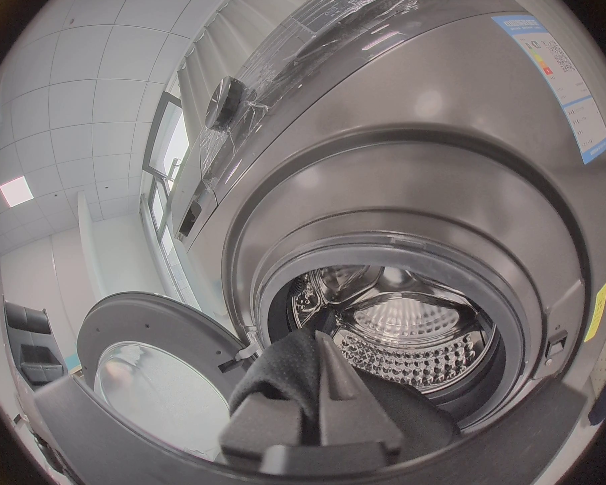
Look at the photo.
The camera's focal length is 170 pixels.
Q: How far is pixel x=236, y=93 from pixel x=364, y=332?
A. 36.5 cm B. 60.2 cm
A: B.
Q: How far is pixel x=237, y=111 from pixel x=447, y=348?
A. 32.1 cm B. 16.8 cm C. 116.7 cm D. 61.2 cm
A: D.
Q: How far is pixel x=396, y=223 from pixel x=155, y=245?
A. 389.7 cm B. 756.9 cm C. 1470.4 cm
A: A.
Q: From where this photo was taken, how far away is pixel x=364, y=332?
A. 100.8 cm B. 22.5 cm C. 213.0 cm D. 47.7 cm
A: D.
